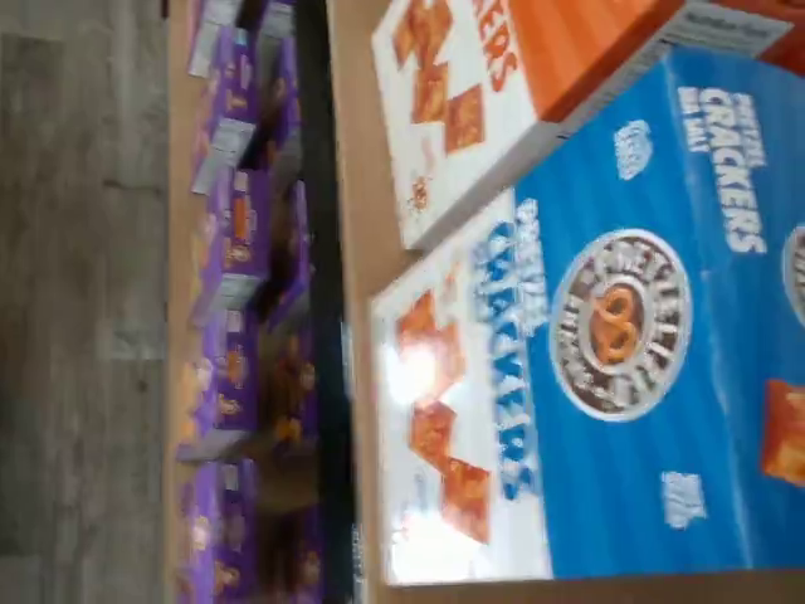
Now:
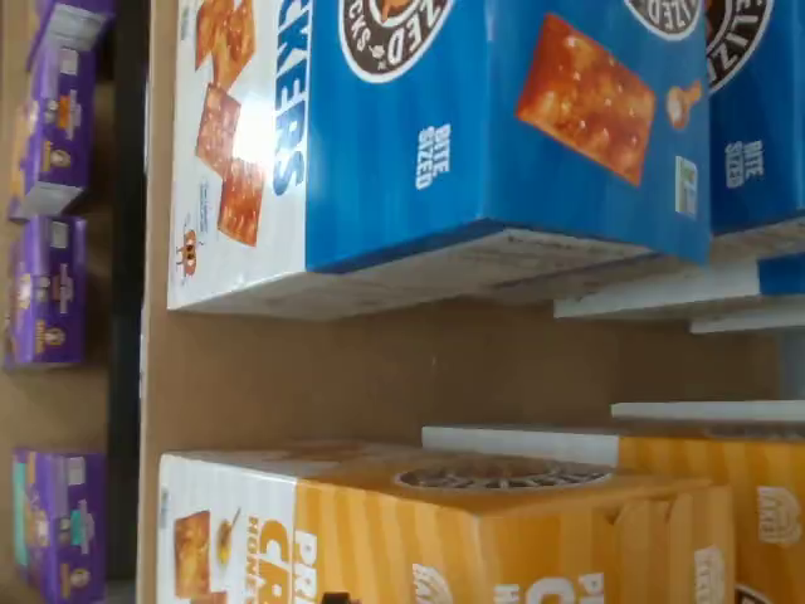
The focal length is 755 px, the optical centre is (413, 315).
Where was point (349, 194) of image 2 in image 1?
[591, 516]
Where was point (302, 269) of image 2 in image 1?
[547, 576]
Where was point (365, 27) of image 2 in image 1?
[581, 370]
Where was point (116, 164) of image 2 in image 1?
[320, 443]
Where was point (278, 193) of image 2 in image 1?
[509, 497]
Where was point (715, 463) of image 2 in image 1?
out of view
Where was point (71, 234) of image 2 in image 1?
[240, 474]
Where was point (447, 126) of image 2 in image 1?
[691, 476]
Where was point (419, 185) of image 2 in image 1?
[671, 524]
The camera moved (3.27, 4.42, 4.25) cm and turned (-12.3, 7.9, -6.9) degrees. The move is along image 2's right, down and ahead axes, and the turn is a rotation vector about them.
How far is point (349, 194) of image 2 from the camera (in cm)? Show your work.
Match in image 1: (591, 516)
Lens distortion: small
Without the rotation = (591, 516) rotated by (12.3, -7.9, 6.9) degrees = (465, 360)
Parallax in y = 360 − 194 = 166 px
Pixels from centre = 360 − 315 = 45 px
Depth = (focal length × move down − pixels from centre × move ahead) / parallax = (755 × 4.42 − 45 × 4.25) / 166 = (3337.1 − 191.25) / 166 = 3145.85 / 166 = 19.0 cm
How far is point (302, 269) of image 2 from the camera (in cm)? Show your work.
Match in image 1: (547, 576)
Lens distortion: small
Without the rotation = (547, 576) rotated by (12.3, -7.9, 6.9) degrees = (417, 410)
Parallax in y = 410 − 269 = 141 px
Pixels from centre = 410 − 315 = 95 px
Depth = (focal length × move down − pixels from centre × move ahead) / parallax = (755 × 4.42 − 95 × 4.25) / 141 = (3337.1 − 403.75) / 141 = 2933.35 / 141 = 20.8 cm
